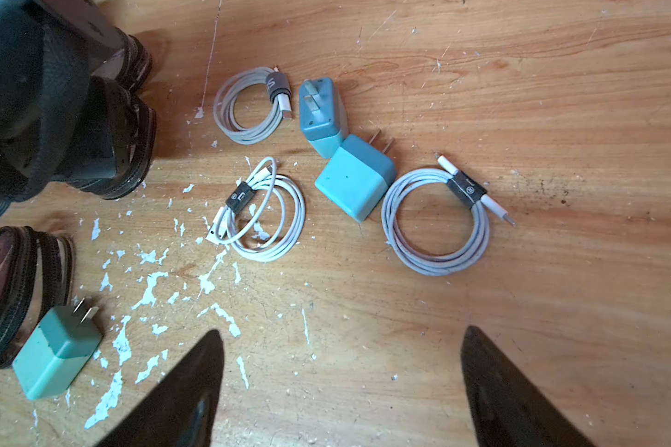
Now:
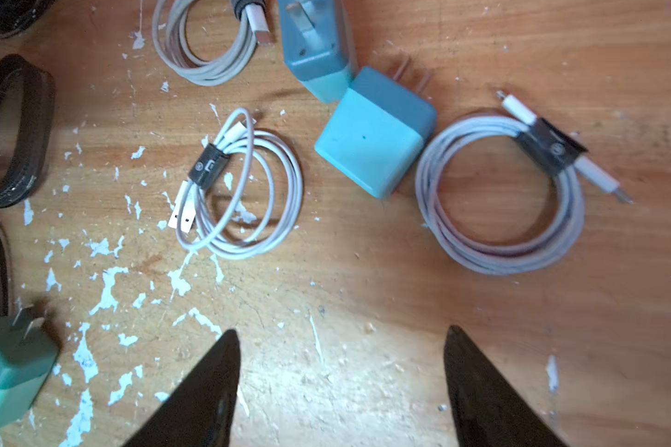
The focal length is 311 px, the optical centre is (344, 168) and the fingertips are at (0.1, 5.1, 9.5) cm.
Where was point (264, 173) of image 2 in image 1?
[278, 204]
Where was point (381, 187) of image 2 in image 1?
[357, 211]
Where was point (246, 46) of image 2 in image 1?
[274, 119]
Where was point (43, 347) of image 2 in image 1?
[93, 331]
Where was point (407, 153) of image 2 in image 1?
[375, 190]
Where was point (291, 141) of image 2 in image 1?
[299, 183]
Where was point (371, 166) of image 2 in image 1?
[351, 197]
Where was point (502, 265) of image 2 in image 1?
[436, 267]
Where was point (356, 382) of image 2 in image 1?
[332, 359]
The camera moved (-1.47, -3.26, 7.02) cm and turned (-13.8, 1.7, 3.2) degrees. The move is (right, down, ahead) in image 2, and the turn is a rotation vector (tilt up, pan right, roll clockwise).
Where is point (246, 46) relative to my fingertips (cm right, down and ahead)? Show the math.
In image 1: (274, 119)
Lens distortion: small
Corrected for the turn = (274, 119) rotated by (13.8, -1.7, -3.2) degrees = (254, 42)
Disparity in x = 254 - 246 = 8 px, too small to triangulate
Depth ≈ 18.7 cm
Right of the camera ≈ -5.9 cm
Down from the camera ≈ -6.8 cm
Offset = (right, down, depth) - fingertips = (-5.9, -6.8, 18.7) - (0.1, 5.1, 9.5) = (-6.0, -11.9, 9.2) cm
If I closed now, would that point be between the fingertips? no
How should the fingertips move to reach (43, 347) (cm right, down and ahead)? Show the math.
In image 1: (93, 331)
Lens distortion: small
Corrected for the turn = (93, 331) rotated by (13.8, -1.7, -3.2) degrees = (109, 260)
Disparity in y = 260 - 347 = -87 px
Pixels from centre = 260 - 168 = 92 px
Depth = (focal length · move down - pixels from centre · move ahead) / disparity = (311 · (-3.26) - 92 · 7.02) / (-87) = (-1013.86 - 645.84) / (-87) = -1659.7 / (-87) = 19.1 cm
Right of the camera ≈ -18.5 cm
Down from the camera ≈ 10.3 cm
Offset = (right, down, depth) - fingertips = (-18.5, 10.3, 19.1) - (0.1, 5.1, 9.5) = (-18.6, 5.2, 9.6) cm
If I closed now, would that point be between the fingertips? no
